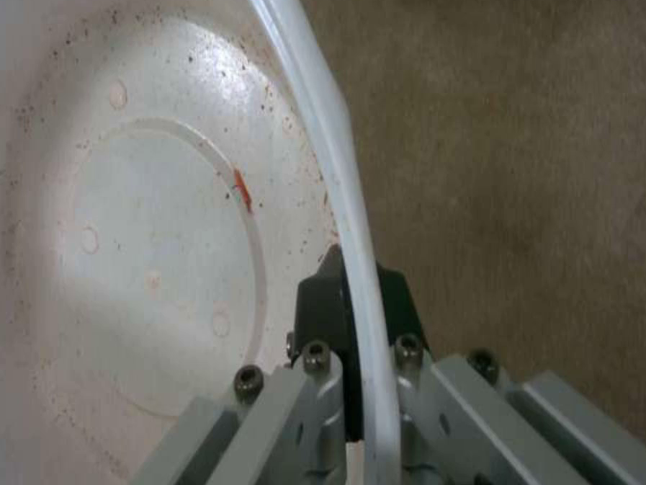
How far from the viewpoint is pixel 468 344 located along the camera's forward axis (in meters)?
0.696

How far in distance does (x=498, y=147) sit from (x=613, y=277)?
24.9 cm

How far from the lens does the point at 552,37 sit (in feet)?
1.957

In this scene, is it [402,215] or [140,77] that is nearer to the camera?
[140,77]

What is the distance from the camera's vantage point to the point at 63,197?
17.6 centimetres

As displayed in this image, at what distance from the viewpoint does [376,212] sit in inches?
28.74

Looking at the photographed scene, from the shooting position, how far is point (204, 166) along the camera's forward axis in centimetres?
16.3

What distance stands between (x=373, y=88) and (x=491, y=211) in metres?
0.284

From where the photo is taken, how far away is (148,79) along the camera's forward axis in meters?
0.159

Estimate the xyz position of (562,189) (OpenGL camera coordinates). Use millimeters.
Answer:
(414, 69, -614)

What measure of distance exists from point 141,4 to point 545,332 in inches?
28.24

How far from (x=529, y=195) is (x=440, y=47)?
0.845 ft

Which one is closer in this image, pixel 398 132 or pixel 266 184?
pixel 266 184

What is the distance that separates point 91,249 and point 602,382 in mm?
778

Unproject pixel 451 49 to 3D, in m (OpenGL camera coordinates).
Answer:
(0.235, 0.265, -0.648)

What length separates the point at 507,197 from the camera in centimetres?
64.3

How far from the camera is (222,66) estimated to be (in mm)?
152

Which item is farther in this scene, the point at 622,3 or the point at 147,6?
the point at 622,3

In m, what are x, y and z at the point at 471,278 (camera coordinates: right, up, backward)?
(0.282, -0.052, -0.677)

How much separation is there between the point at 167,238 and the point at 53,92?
7.3cm

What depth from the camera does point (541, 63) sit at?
606 millimetres
